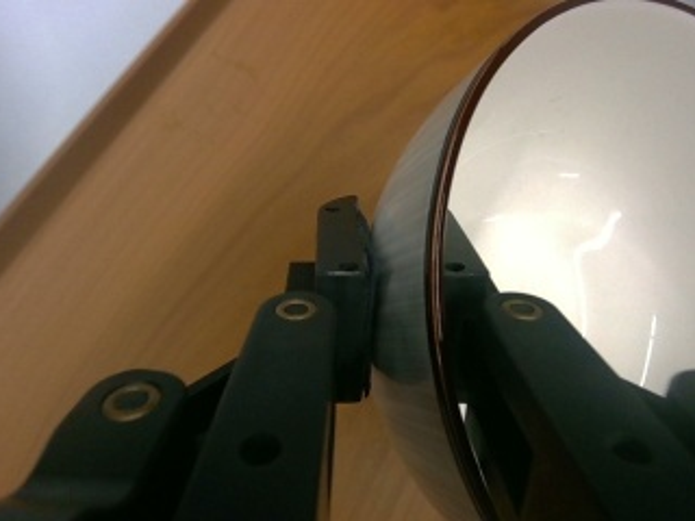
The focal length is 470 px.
In this image, the depth of the bowl at 624,196 is roughly 125 millimetres.
In this image, the depth of the spot at 216,300 is roughly 178 millimetres.
In this image, the depth of the spot at 350,459 is roughly 179 millimetres.
In this image, the depth of the spot at 57,220 is roughly 171 millimetres.
In this image, the depth of the spot at 628,27 is roughly 92 millimetres.
